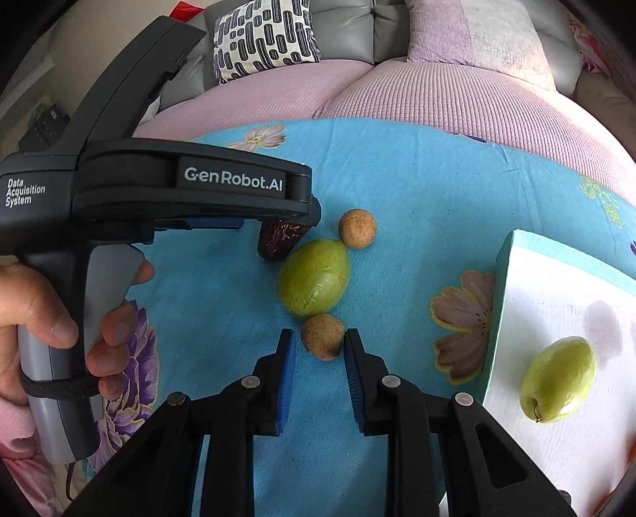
- How far from point x=308, y=86 is the date seen at x=280, y=240? Give it in m. Digits only.
= 0.447
- Find which of point x=331, y=170 and the date seen at x=280, y=240 lies farther from the camera.
= point x=331, y=170
- Please tell me the depth of point x=390, y=84 as seen from the camera. Give it in m. Digits only.
= 0.313
- Not the pixel distance, the real one: how far is point x=390, y=84 from point x=289, y=411? Give it in m. Digits only.
= 0.470
